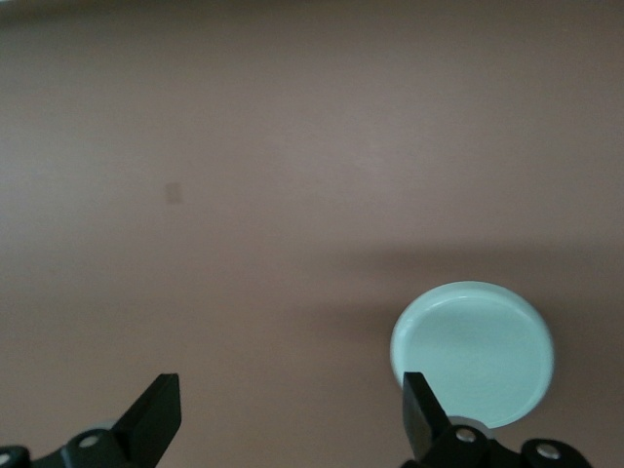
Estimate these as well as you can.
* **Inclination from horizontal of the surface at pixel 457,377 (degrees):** 1
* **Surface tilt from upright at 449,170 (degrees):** 90
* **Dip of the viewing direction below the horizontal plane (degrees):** 74
